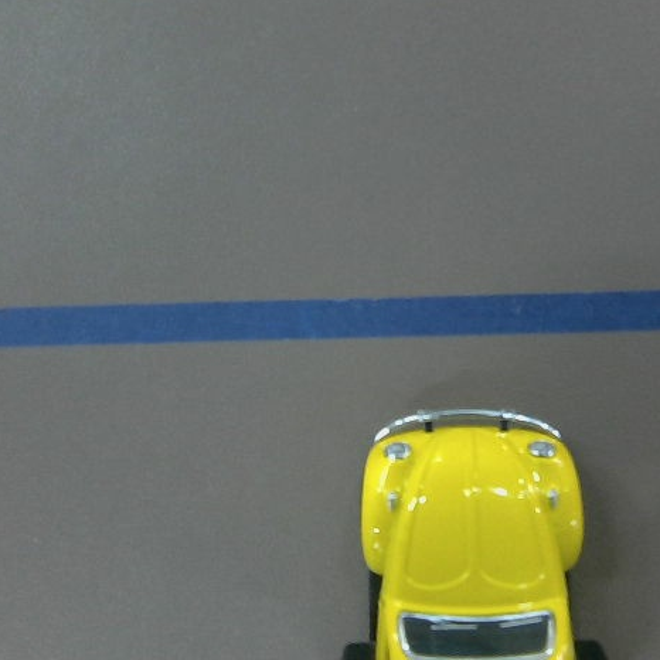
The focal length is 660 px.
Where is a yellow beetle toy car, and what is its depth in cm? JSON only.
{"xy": [473, 496], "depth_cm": 12.5}
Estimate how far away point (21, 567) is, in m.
0.163
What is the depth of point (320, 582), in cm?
16.1
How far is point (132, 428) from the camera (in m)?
0.165
